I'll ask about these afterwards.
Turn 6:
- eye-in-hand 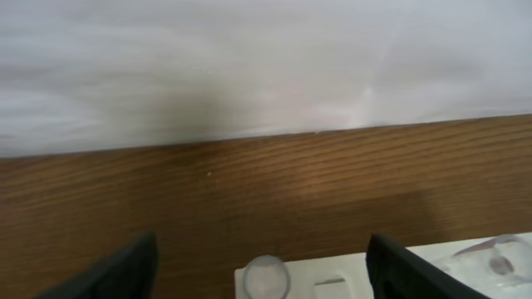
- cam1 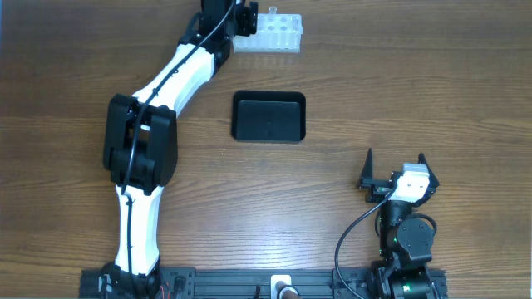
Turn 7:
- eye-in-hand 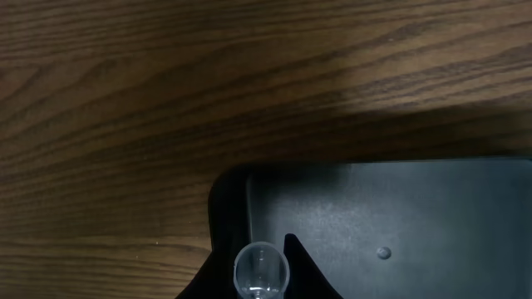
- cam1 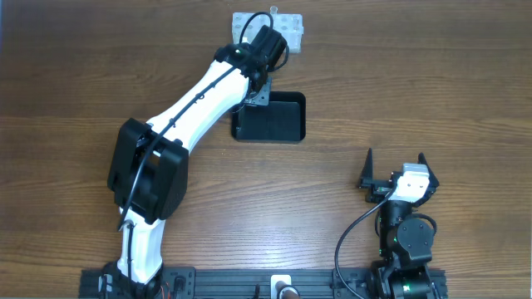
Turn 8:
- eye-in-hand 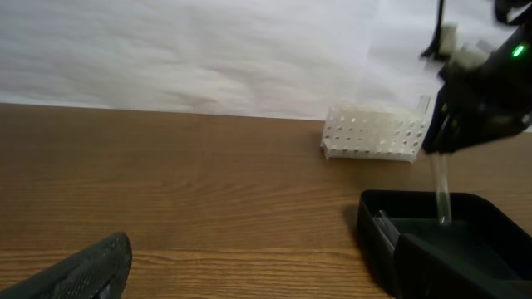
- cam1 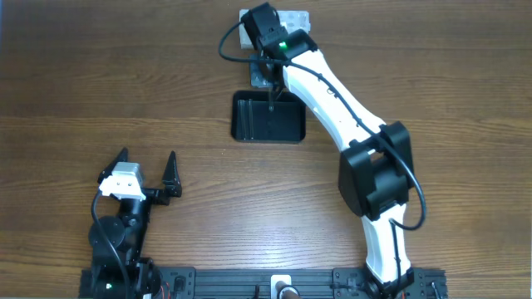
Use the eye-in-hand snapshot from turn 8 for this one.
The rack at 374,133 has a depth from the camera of 48.7 cm.
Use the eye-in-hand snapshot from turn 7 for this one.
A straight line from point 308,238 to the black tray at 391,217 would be 5.1 cm long.
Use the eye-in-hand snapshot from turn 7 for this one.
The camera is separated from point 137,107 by 17.6 cm.
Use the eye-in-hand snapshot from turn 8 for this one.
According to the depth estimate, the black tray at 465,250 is 33.5 cm from the camera.
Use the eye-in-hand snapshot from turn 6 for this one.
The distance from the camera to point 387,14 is 18.9 cm.
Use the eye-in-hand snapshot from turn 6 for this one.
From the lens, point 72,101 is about 22.1 cm away.
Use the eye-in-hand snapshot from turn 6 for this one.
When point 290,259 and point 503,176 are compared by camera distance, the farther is point 503,176.
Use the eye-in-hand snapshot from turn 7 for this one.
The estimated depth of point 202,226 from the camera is 18.1 cm.
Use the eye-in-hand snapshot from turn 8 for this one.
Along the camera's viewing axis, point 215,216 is 34.9 cm out.
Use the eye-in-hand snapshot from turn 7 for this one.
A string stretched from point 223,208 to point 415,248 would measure 11.9 cm.
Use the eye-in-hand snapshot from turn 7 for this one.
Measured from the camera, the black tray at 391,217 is 16.1 cm away.
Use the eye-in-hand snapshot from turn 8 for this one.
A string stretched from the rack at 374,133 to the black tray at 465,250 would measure 22.4 cm.
